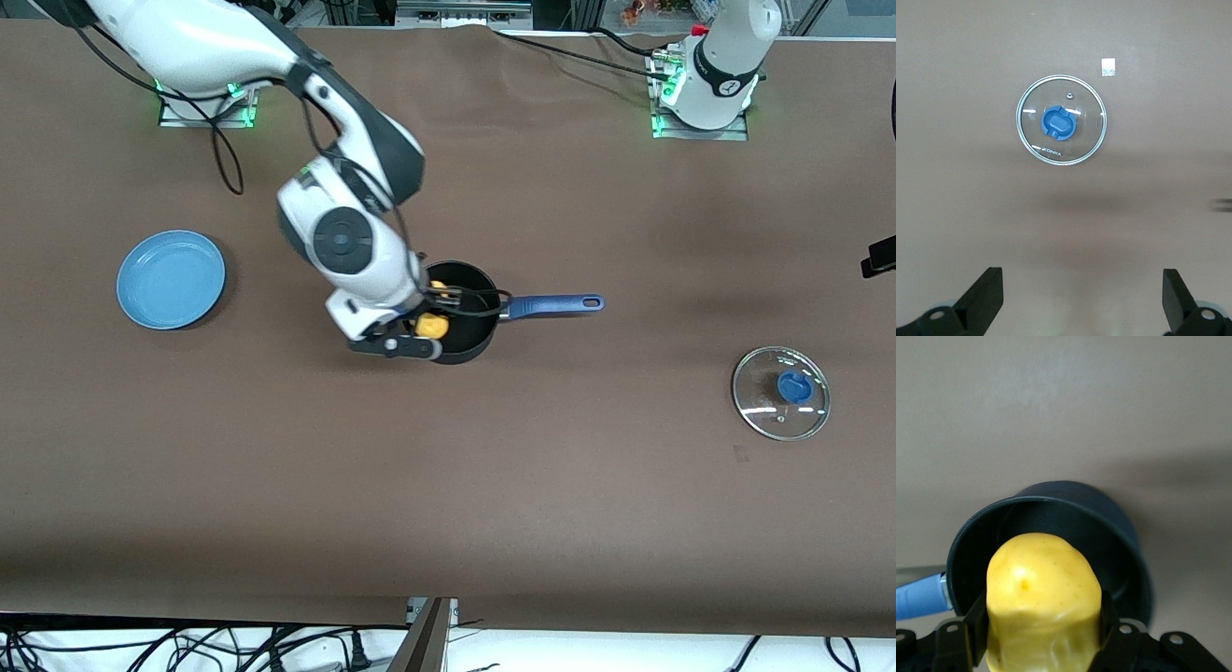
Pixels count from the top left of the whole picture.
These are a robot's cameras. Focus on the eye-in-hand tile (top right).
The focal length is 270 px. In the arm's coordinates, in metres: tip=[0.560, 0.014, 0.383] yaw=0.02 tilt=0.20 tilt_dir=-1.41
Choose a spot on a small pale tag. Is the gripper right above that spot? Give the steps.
Small pale tag: at (1109, 68)
Spot straight below the gripper: (1090, 147)
Offset right in the image ≈ 0.040 m
Offset up in the image ≈ 0.148 m
Image right, in the arm's axes = (cos(yaw), sin(yaw)) = (cos(0.02), sin(0.02)) = (1.000, 0.020)
Image up, in the arm's axes = (-sin(yaw), cos(yaw)) = (-0.020, 1.000)
Move = offset right · image right + offset up · image up = 0.040 · (1.000, 0.020) + 0.148 · (-0.020, 1.000) = (0.037, 0.149) m
Goal = tip + move = (0.560, 0.014) + (0.037, 0.149) = (0.597, 0.163) m
Distance to move = √(0.037² + 0.149²) = 0.154 m
Lined up (within 0.02 m)? 0.154 ≥ 0.02, so no
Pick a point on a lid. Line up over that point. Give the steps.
Lid: at (1062, 129)
Spot straight below the gripper: (1090, 147)
Offset right in the image ≈ -0.047 m
Offset up in the image ≈ 0.043 m
Image right, in the arm's axes = (cos(yaw), sin(yaw)) = (cos(0.02), sin(0.02)) = (1.000, 0.020)
Image up, in the arm's axes = (-sin(yaw), cos(yaw)) = (-0.020, 1.000)
Move = offset right · image right + offset up · image up = -0.047 · (1.000, 0.020) + 0.043 · (-0.020, 1.000) = (-0.048, 0.042) m
Goal = tip + move = (0.560, 0.014) + (-0.048, 0.042) = (0.512, 0.056) m
Distance to move = √((-0.048)² + 0.042²) = 0.064 m
Lined up to begin with (within 0.02 m)? 0.064 ≥ 0.02, so no
